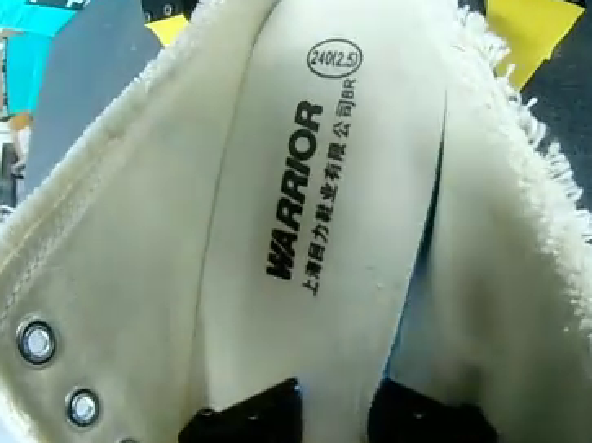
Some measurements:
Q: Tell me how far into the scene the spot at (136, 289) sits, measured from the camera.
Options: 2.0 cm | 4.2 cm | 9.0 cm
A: 9.0 cm
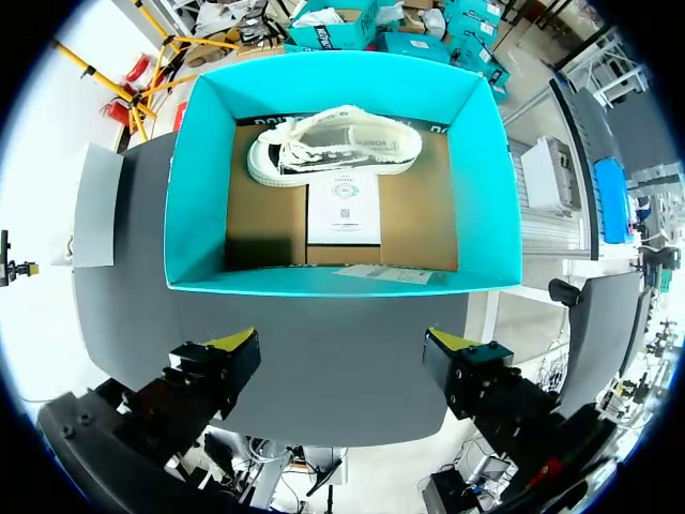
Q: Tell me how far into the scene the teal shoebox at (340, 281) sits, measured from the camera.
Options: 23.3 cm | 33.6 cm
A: 23.3 cm
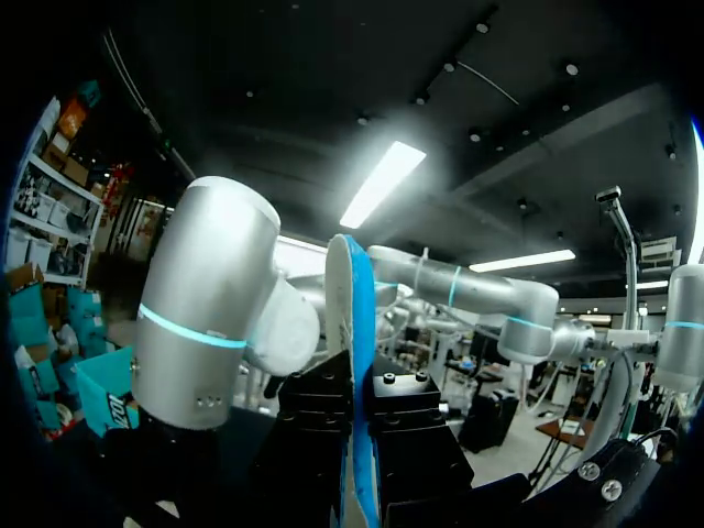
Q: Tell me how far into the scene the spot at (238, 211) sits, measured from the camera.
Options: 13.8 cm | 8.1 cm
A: 13.8 cm
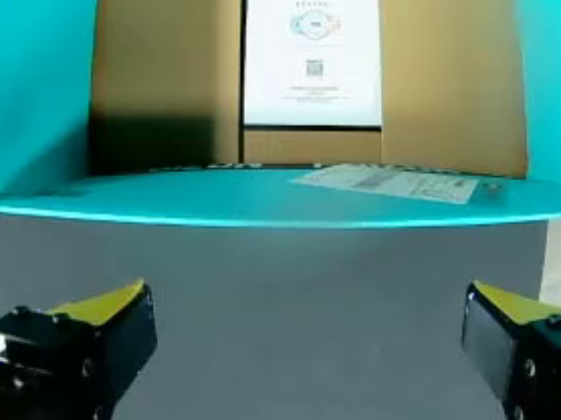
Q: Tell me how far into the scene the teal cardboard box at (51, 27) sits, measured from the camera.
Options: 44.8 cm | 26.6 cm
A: 26.6 cm
